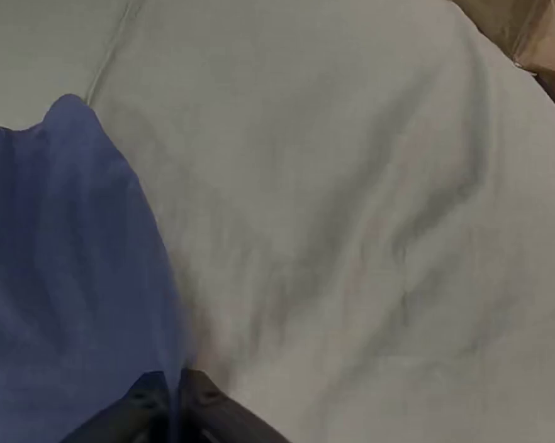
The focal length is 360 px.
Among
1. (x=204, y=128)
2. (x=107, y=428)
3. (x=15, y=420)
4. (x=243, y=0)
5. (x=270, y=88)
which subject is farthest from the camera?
(x=243, y=0)

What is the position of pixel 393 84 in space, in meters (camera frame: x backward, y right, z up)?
(-0.234, 0.085, 0.092)

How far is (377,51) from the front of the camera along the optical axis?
0.827ft

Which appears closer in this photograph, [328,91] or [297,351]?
[297,351]

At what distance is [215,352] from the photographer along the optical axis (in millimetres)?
134

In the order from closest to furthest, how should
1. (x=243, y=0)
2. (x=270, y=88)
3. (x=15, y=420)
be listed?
1. (x=15, y=420)
2. (x=270, y=88)
3. (x=243, y=0)

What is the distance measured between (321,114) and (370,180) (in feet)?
0.162

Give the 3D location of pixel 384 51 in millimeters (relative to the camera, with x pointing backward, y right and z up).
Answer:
(-254, 88, 127)

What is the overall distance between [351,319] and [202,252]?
71mm

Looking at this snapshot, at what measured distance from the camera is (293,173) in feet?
0.596

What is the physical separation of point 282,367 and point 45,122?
0.584 ft

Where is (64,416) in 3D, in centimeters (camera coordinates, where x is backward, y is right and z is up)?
(-10.8, -7.8, -7.8)

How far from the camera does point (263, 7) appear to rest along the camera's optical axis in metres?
0.260

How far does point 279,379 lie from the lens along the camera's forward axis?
13.4 cm

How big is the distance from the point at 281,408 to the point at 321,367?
2.3cm

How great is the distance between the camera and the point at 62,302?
0.420 feet

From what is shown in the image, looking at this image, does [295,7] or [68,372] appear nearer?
[68,372]

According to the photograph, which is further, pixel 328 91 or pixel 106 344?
pixel 328 91

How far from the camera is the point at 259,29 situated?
24.2cm

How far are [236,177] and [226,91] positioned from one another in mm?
63

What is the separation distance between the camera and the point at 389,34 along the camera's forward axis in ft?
0.885

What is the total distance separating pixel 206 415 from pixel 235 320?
0.211ft

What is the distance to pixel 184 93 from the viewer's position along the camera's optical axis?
0.197 m
